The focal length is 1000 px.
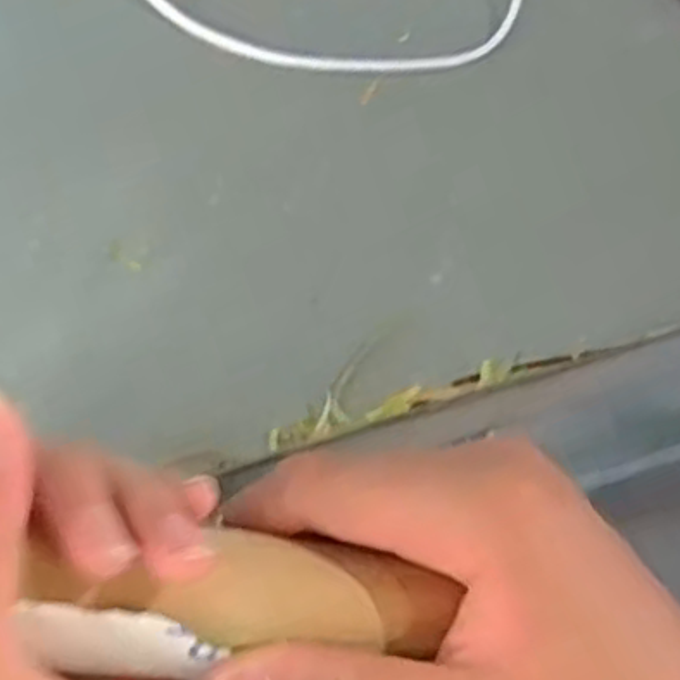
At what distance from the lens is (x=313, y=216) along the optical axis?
1.281ft

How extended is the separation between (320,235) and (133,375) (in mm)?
99

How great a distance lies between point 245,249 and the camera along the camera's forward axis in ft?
1.224

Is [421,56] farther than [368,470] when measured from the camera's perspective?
Yes

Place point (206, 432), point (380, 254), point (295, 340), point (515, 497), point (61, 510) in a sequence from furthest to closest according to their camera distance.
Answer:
point (380, 254), point (295, 340), point (206, 432), point (515, 497), point (61, 510)

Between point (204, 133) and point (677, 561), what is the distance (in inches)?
39.98

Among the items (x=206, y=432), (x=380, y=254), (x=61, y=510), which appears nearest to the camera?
(x=61, y=510)

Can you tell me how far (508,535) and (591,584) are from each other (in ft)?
0.090

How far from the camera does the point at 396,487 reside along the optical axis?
0.775 ft

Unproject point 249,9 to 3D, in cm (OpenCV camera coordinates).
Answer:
(-4.4, -15.4, 48.0)

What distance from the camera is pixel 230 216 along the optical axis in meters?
0.384

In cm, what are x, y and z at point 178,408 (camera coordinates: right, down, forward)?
(-5.2, 2.2, 31.6)

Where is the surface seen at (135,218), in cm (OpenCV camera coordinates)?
(-7.7, -4.5, 37.1)

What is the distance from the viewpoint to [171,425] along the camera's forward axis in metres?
0.310

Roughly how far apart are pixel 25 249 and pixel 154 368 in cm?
7.1

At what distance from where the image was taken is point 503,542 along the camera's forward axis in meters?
0.230

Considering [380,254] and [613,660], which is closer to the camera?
[613,660]

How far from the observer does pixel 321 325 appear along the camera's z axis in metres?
0.351

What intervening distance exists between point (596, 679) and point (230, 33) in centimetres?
33.4

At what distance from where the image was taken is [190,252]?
0.367 metres

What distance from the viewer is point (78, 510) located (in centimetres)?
20.6

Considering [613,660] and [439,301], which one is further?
[439,301]

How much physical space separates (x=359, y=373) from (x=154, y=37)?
20.2 centimetres
